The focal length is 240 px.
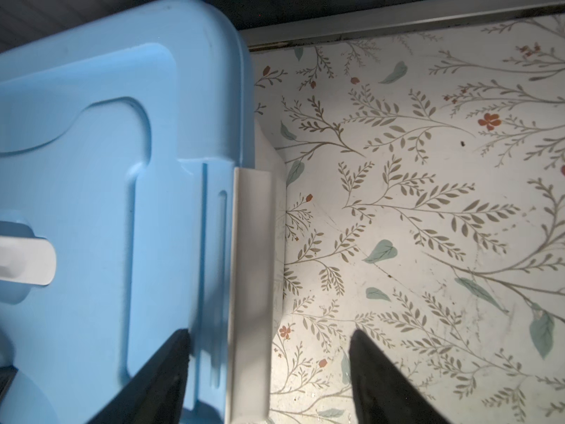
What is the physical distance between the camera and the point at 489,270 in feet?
0.699

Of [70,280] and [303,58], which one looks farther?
[303,58]

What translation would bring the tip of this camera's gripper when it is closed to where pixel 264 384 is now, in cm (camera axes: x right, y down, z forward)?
(-0.1, 2.1, 0.8)

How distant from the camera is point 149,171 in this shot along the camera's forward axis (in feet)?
0.344

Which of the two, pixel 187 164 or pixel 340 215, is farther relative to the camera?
pixel 340 215

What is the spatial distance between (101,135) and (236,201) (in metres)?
0.081

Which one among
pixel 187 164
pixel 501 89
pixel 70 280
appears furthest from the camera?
pixel 501 89

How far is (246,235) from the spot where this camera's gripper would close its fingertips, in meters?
0.040

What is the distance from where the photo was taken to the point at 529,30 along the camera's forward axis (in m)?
0.210

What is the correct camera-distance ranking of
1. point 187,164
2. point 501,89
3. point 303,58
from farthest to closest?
1. point 303,58
2. point 501,89
3. point 187,164

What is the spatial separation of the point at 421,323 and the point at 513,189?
132 mm

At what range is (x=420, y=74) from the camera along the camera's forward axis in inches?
9.21

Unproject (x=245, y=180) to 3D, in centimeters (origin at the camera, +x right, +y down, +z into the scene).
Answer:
(-1.5, -1.2, 9.5)

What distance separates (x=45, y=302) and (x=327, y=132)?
0.257 m

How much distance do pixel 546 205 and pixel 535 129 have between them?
58 mm

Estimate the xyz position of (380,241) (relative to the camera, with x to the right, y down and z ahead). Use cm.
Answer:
(9.5, 2.7, 24.2)

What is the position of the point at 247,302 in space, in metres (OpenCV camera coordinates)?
(-0.015, 0.035, 0.097)

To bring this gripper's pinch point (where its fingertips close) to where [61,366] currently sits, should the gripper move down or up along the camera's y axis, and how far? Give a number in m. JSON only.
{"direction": "down", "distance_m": 0.027}

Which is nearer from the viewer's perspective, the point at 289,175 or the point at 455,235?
the point at 455,235

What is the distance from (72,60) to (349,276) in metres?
0.259

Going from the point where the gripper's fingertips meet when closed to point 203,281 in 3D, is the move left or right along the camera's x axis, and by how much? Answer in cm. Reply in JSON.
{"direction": "left", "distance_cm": 2.6}

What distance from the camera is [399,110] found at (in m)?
0.239

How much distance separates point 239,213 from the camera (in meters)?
0.093

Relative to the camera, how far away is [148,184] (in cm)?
10.5

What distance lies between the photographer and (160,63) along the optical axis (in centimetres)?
10.2

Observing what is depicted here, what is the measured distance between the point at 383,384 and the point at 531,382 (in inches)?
9.07

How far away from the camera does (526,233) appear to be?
0.676 feet
